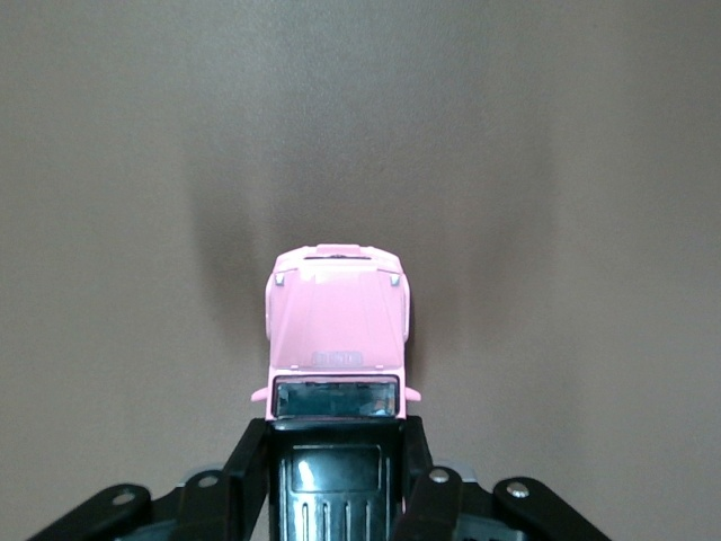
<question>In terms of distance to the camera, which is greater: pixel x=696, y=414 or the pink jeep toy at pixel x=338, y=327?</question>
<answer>pixel x=696, y=414</answer>
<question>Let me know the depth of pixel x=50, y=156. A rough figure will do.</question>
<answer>16cm</answer>
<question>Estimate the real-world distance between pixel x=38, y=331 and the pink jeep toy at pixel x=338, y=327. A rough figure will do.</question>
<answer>12cm</answer>
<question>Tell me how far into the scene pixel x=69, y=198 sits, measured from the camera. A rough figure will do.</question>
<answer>17cm</answer>
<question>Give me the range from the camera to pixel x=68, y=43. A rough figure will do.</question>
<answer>16cm</answer>
